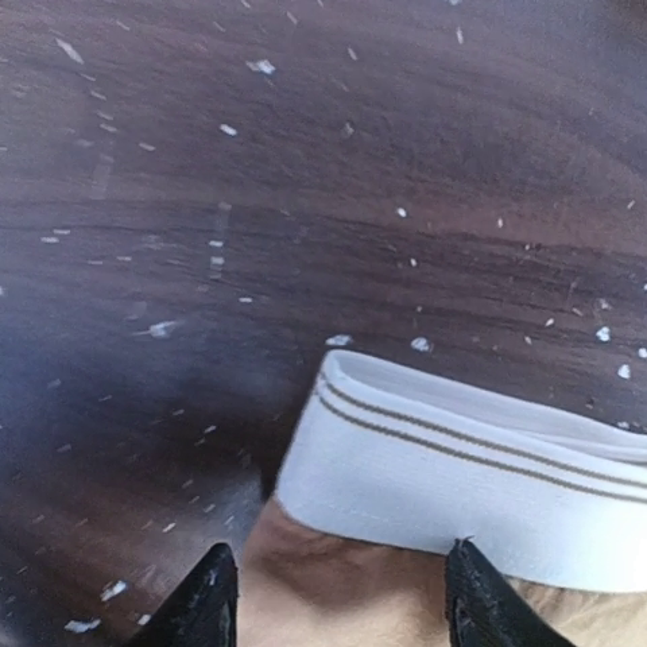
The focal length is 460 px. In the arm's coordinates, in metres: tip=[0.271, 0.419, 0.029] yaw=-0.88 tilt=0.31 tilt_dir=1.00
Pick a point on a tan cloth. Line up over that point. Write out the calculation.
Tan cloth: pixel (318, 589)
Going straight down, the gripper lands at: (346, 541)
Gap right in the picture ~ -0.006 m
Gap up in the picture ~ -0.014 m
Picture right, in the arm's axes = (cos(yaw), sin(yaw)) = (cos(-0.88), sin(-0.88)) = (0.637, -0.771)
Picture up, in the arm's axes = (-sin(yaw), cos(yaw)) = (0.771, 0.637)
Move = gap right * picture right + gap up * picture up = -0.006 * (0.637, -0.771) + (-0.014) * (0.771, 0.637) = (-0.015, -0.004) m
Target = tip + move = (0.271, 0.419) + (-0.015, -0.004) = (0.256, 0.415) m
Distance to move = sqrt((-0.015)**2 + (-0.004)**2) = 0.016 m
Lined up to begin with (within 0.02 m)? 0.016 < 0.02, so yes
